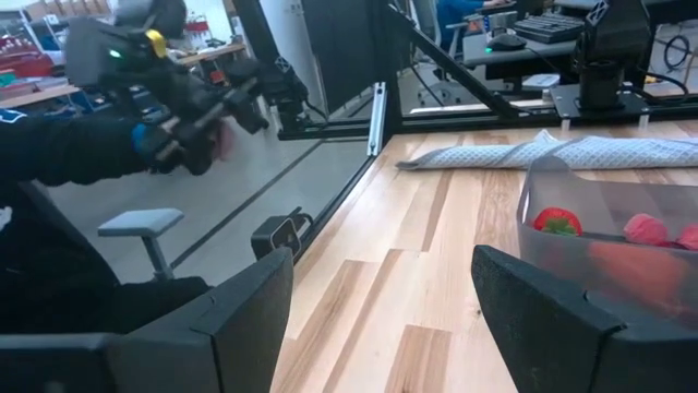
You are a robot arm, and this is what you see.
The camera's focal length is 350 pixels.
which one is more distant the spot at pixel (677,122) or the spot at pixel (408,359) Farther: the spot at pixel (677,122)
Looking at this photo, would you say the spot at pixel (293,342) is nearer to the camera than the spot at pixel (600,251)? no
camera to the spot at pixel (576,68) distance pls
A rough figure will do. That's 59 cm.
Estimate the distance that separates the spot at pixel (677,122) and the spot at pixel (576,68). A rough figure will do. It's about 17 cm.
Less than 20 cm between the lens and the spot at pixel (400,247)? no
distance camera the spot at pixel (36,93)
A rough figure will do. About 224 cm from the camera.
